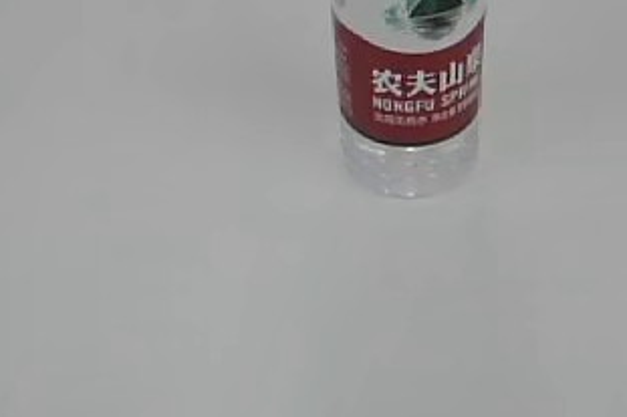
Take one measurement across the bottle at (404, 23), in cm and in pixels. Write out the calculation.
True size ≈ 5.9 cm
Edge pixels: (333, 23), (484, 23)
Size in the image = 484 − 333 = 151 px
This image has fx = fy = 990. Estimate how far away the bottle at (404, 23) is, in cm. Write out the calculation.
Depth = focal length × true size / size in the image = 990 × 5.9 / 151 = 38.7 cm
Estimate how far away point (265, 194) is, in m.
0.449
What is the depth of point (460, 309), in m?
0.408
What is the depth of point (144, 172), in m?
0.460
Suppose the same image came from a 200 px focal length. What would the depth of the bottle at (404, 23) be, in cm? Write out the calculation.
Depth = focal length × true size / size in the image = 200 × 5.9 / 151 = 7.8 cm
